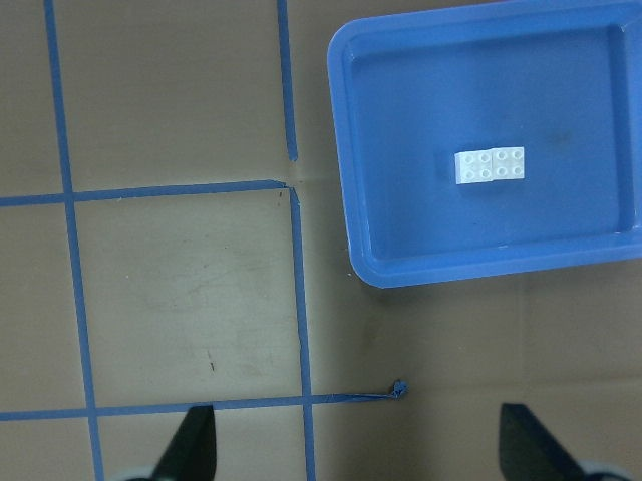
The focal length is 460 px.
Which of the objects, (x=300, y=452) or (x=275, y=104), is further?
(x=300, y=452)

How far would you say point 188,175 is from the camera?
0.496 m

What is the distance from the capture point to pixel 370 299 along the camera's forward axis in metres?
0.508

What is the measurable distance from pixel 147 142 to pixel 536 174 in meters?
0.414

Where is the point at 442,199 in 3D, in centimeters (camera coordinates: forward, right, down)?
(49.7, 12.6, -4.3)

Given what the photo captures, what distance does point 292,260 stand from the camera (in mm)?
504

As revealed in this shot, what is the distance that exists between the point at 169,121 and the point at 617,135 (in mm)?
474

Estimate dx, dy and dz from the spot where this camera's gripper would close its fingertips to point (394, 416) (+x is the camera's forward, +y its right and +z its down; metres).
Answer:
(0.360, 0.066, 0.140)

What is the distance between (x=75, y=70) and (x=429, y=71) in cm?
37.1

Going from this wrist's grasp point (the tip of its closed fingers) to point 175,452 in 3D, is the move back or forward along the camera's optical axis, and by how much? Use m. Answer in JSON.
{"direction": "back", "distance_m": 0.045}

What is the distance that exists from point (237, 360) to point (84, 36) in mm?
380

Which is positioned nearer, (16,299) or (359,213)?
(359,213)

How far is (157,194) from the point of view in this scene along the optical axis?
498 millimetres

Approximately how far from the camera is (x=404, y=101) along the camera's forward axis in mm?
486

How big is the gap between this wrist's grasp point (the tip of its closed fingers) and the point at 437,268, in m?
0.334

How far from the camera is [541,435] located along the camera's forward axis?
0.123 meters

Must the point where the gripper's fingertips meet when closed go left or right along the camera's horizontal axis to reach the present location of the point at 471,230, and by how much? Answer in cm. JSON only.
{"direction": "right", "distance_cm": 14.6}

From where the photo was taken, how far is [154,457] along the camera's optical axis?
1.725ft

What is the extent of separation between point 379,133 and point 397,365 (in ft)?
0.832

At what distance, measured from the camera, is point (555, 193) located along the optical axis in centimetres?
49.5

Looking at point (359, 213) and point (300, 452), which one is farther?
point (300, 452)

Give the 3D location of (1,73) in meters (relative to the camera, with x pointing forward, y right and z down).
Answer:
(0.486, -0.342, -0.175)

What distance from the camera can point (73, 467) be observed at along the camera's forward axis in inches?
20.76

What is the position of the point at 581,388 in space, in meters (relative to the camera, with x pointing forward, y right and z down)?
(0.517, 0.286, 0.166)

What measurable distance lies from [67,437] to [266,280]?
0.291 m
